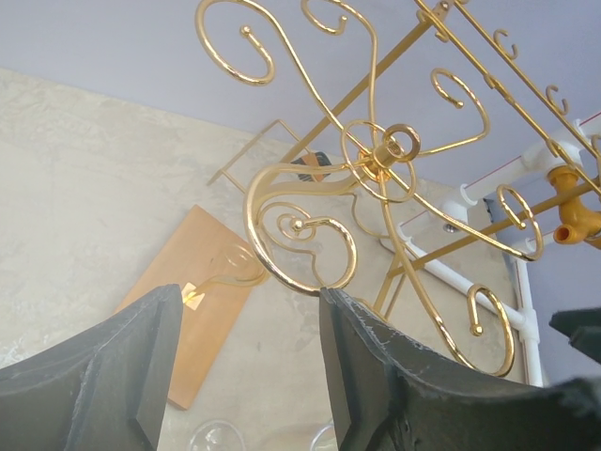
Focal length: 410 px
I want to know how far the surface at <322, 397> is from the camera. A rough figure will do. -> Estimated at 21in.
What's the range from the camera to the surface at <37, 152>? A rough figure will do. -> That's 17in.
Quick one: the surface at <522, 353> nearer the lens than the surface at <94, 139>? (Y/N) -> N.
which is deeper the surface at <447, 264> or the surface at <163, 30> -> The surface at <447, 264>, by depth.
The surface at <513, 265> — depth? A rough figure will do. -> Approximately 36in.
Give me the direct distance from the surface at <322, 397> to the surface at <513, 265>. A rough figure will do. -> I'd say 24in.
